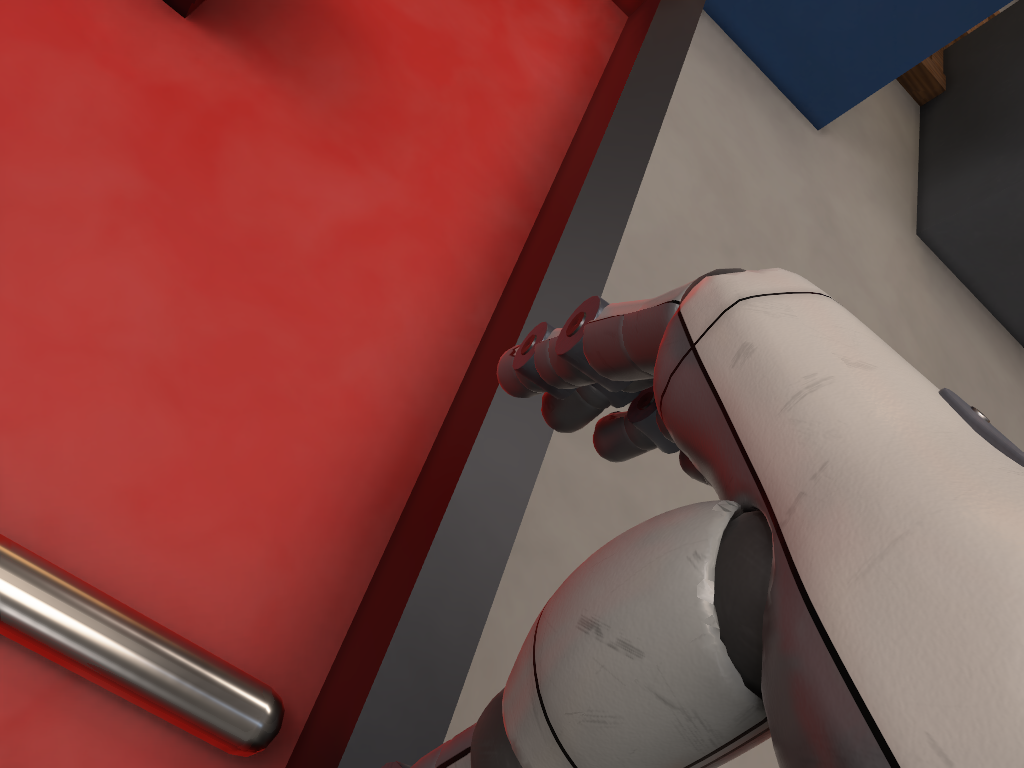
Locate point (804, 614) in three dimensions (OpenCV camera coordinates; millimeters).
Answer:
(29, 23, 82)

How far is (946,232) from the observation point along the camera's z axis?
2676 mm

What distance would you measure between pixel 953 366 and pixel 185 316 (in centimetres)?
265.3

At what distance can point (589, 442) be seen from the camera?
1.513m

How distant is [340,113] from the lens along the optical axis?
0.386 meters

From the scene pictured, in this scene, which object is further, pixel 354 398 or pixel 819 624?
pixel 354 398

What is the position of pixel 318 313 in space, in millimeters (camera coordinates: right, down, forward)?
(-78, -29, 341)

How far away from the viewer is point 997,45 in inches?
117.92

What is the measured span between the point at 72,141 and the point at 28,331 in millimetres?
78

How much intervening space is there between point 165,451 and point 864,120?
2.959m

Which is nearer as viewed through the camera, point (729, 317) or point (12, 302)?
point (729, 317)

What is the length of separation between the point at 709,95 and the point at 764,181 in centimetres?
27.0

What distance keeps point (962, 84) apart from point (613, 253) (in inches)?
126.65

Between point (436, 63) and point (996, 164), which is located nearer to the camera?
point (436, 63)

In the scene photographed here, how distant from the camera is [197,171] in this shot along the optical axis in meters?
0.331

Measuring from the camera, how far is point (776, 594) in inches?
3.44

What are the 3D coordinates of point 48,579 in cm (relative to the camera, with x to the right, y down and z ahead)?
(-12.9, 5.4, 23.4)

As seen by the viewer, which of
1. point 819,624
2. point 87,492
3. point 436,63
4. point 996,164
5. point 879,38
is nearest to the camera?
point 819,624

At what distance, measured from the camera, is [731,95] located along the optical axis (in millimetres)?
2300

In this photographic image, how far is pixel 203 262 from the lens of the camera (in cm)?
31.9

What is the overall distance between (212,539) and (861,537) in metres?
0.247

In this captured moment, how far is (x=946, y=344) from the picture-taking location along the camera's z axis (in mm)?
2556

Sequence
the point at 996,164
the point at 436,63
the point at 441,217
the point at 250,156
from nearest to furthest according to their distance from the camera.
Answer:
the point at 250,156 → the point at 441,217 → the point at 436,63 → the point at 996,164
